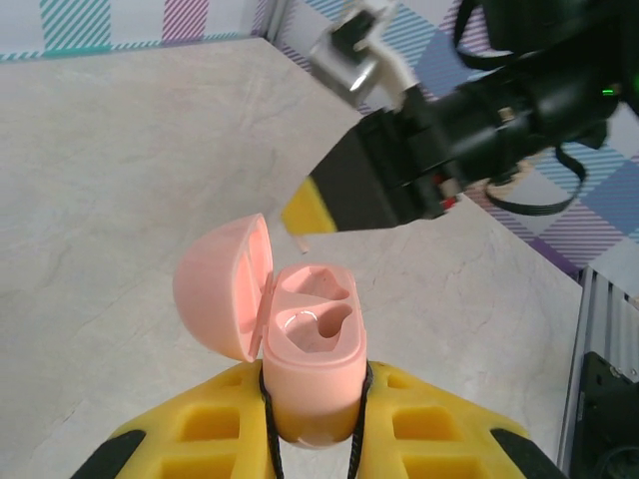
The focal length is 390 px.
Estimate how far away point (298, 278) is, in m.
0.098
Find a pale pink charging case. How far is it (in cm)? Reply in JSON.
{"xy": [303, 314], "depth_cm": 8.2}
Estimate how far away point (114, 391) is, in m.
0.270
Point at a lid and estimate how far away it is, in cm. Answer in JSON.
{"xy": [223, 274], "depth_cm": 7.1}
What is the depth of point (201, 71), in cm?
58.0
